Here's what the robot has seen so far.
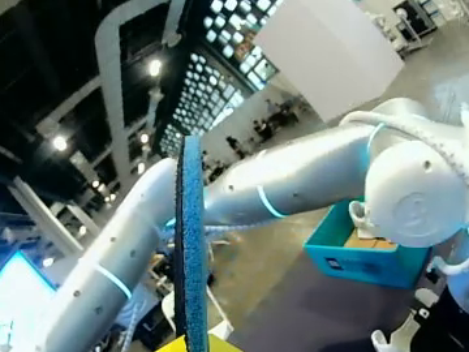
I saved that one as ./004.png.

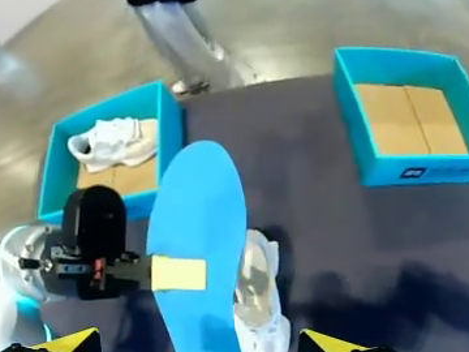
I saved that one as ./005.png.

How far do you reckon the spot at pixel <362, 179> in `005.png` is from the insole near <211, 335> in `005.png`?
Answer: 0.50 m.
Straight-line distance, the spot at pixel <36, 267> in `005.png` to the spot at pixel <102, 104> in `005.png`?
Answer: 0.56 m.
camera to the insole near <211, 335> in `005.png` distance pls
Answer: 0.19 m.
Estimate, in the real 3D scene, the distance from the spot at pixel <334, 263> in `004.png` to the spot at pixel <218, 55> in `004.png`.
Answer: 7.86 m.
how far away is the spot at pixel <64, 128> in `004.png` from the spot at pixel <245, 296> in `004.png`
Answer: 6.38 m.
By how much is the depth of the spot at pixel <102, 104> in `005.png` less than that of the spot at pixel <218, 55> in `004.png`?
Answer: 6.93 m.
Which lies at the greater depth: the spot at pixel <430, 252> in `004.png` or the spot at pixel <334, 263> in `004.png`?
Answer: The spot at pixel <334, 263> in `004.png`.
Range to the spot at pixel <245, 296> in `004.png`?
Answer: 2.71 m.
